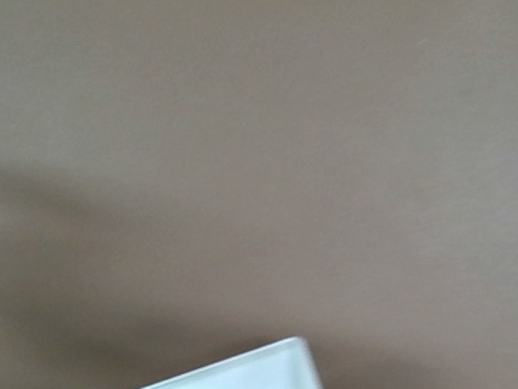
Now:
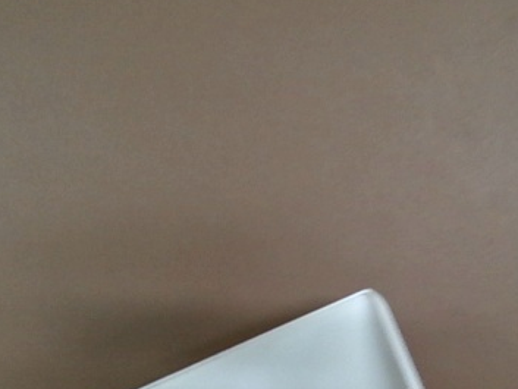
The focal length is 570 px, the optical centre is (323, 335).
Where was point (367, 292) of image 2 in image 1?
[295, 340]
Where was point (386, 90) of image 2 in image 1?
[344, 148]
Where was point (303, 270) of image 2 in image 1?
[253, 311]
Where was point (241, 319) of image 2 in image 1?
[191, 351]
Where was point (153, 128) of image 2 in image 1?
[124, 165]
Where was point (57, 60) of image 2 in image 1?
[43, 96]
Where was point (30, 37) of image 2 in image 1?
[20, 73]
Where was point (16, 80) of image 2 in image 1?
[4, 110]
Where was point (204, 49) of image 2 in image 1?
[178, 96]
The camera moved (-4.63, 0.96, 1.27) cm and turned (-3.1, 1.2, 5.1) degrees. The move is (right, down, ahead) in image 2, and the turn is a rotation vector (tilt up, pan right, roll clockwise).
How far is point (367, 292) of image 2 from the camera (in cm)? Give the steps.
In image 1: (295, 340)
Lens distortion: small
Without the rotation = (295, 340) rotated by (3.1, -1.2, -5.1) degrees = (282, 312)
Disparity in x = 282 - 367 = -85 px
Pixels from centre = 282 - 323 = -41 px
Depth = (focal length * move right - pixels from centre * move ahead) / disparity = (570 * (-4.63) - (-41) * 1.27) / (-85) = (-2639.1 - (-52.07)) / (-85) = -2587.03 / (-85) = 30.4 cm
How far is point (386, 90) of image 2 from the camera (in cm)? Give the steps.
In image 1: (344, 148)
Lens distortion: small
Without the rotation = (344, 148) rotated by (3.1, -1.2, -5.1) degrees = (314, 113)
Disparity in x = 314 - 386 = -72 px
Pixels from centre = 314 - 323 = -9 px
Depth = (focal length * move right - pixels from centre * move ahead) / disparity = (570 * (-4.63) - (-9) * 1.27) / (-72) = (-2639.1 - (-11.43)) / (-72) = -2627.67 / (-72) = 36.5 cm
